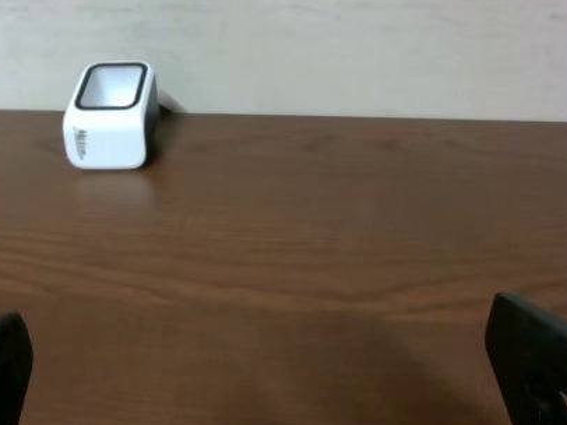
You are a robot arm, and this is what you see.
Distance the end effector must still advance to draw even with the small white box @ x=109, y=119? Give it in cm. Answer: Looks like 37.7 cm.
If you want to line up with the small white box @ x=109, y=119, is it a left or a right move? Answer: Confirmed: left.
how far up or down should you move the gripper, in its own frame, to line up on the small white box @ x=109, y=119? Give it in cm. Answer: You'd move 6.7 cm down.
